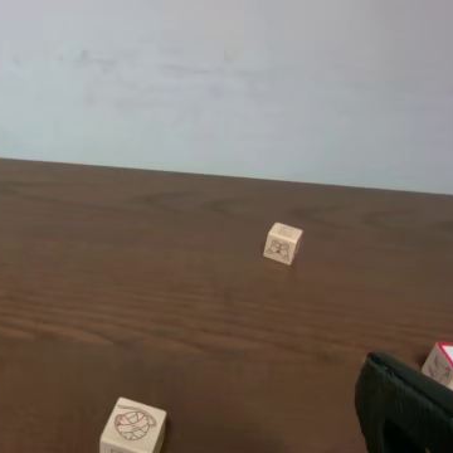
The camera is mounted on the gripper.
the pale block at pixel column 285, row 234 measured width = 0.033 m
